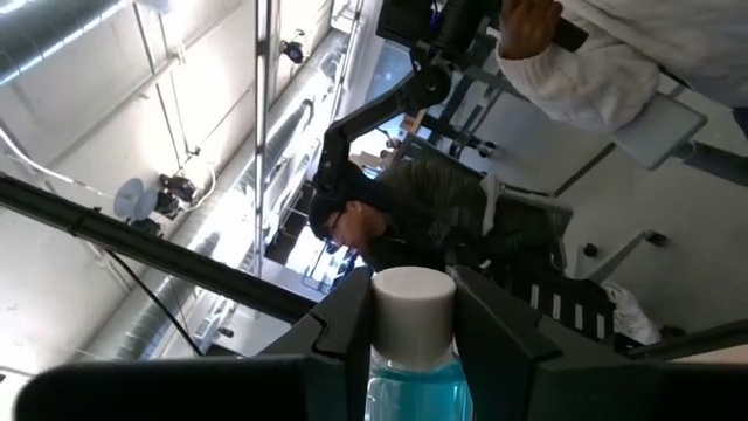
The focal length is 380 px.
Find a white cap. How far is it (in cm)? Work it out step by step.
Pixel: (414, 290)
Edges: (414, 267), (414, 371)
Size in pixels = 371 - 267 = 104 px
Physical size ~ 2.7 cm
Depth = focal length * physical size / size in pixels = 380 * 2.7 / 104 = 9.9 cm
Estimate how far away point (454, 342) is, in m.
0.10
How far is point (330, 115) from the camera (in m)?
5.55
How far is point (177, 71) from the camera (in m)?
3.36
